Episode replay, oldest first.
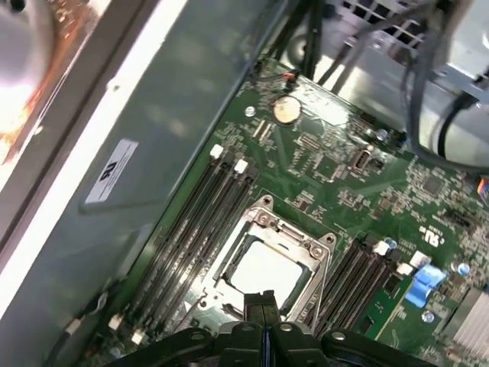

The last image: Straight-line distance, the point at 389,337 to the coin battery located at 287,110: 188 millimeters.
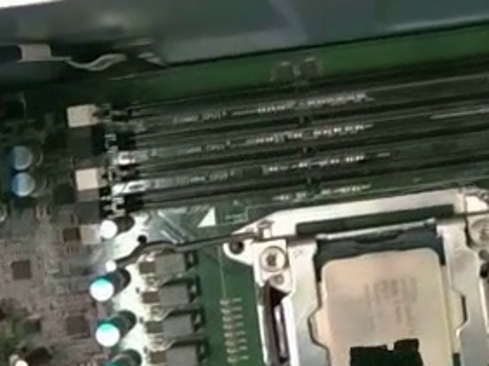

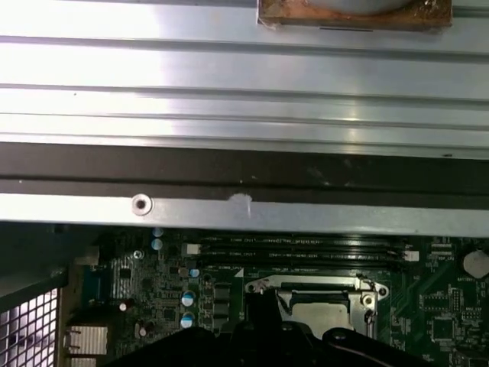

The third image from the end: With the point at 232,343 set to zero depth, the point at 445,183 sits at 128 millimeters.
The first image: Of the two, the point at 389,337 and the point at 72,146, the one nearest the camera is the point at 72,146.
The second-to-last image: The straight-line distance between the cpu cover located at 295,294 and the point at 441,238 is 50 millimeters.
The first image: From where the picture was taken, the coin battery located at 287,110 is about 225 millimeters away.
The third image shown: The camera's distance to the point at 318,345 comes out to 104 millimeters.
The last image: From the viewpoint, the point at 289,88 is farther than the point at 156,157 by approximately 181 millimeters.
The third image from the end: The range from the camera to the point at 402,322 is 226 millimeters.
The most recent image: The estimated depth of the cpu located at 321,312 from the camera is 207 millimeters.
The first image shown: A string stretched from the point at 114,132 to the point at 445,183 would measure 234 millimeters.
